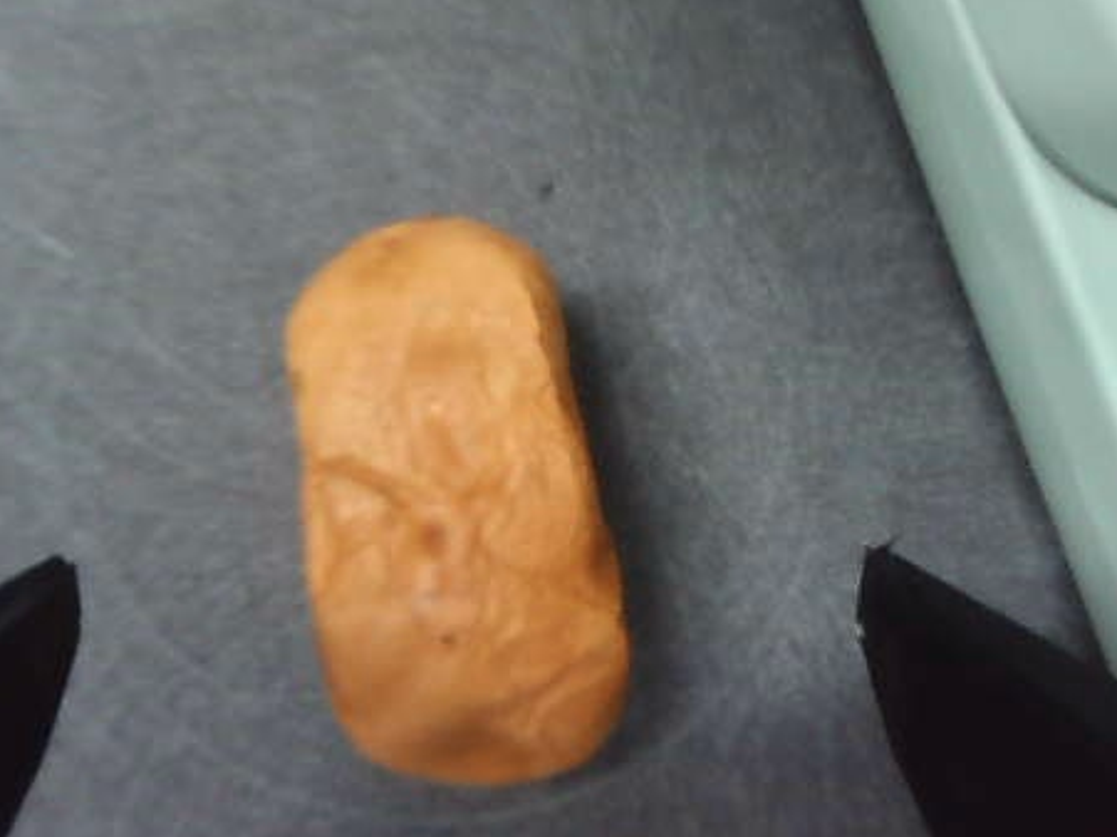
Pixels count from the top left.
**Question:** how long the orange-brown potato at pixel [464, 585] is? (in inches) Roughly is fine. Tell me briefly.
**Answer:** Physically, the orange-brown potato at pixel [464, 585] is about 4 inches in length.

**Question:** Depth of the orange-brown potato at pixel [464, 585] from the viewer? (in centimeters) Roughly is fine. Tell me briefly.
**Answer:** The range from the camera to the orange-brown potato at pixel [464, 585] is 17 centimeters.

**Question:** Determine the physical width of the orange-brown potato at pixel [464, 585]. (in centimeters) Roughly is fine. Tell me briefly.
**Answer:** The span of the orange-brown potato at pixel [464, 585] from edge to edge is 5 centimeters.

